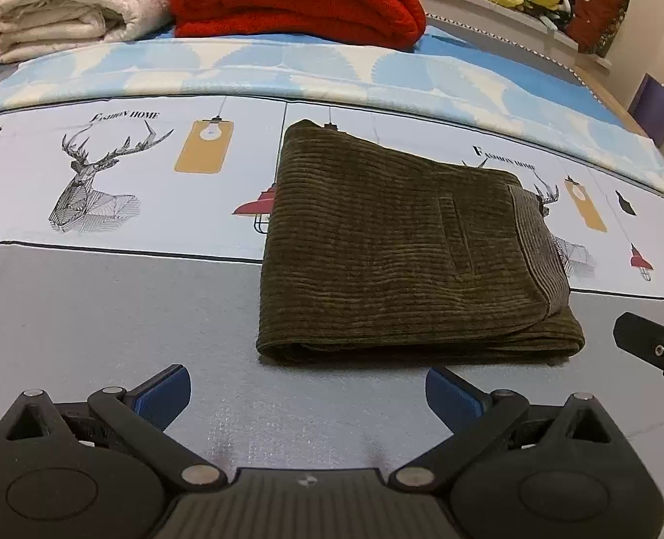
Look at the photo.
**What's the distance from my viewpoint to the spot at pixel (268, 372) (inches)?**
~10.9 in

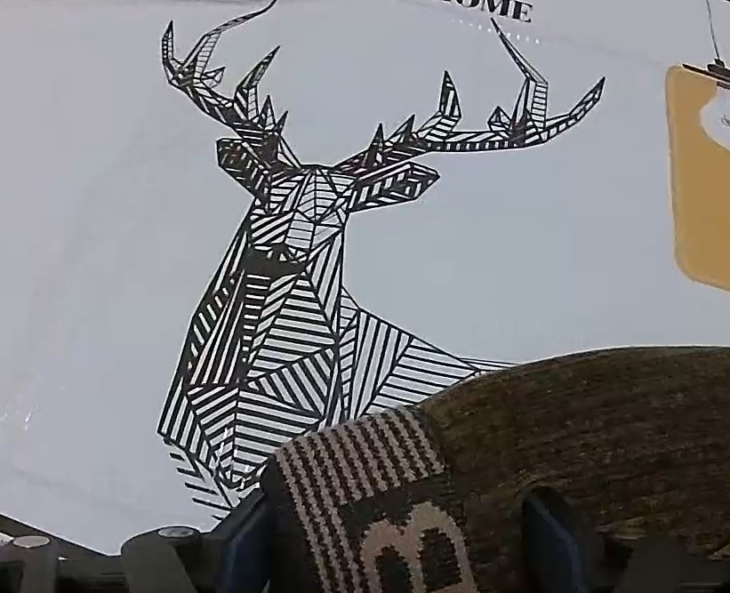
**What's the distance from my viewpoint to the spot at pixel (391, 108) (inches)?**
~9.1 in

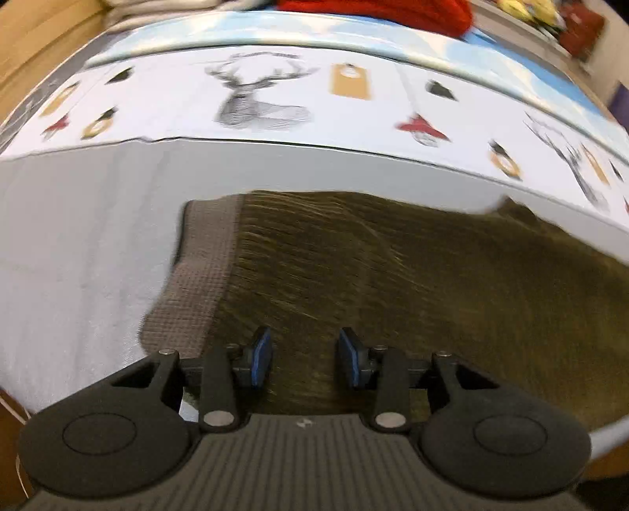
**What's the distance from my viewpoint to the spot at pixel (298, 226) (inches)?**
~7.8 in

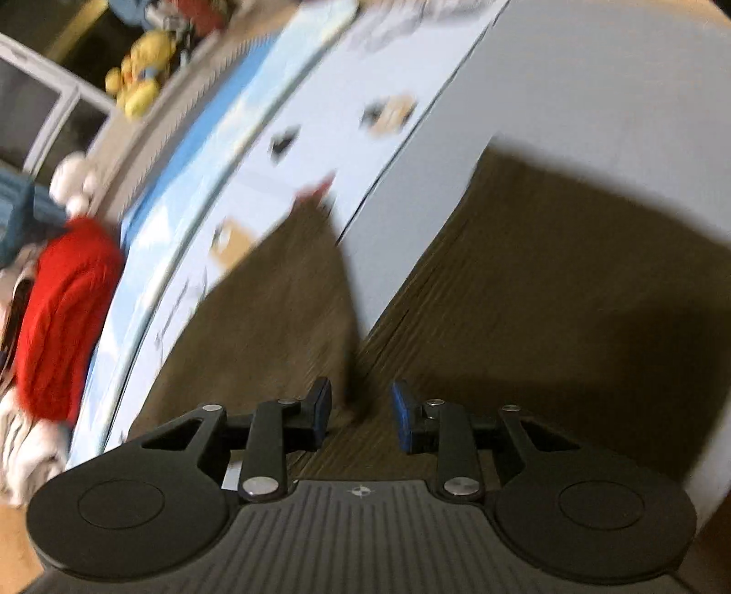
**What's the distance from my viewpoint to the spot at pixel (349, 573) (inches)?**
~1.5 in

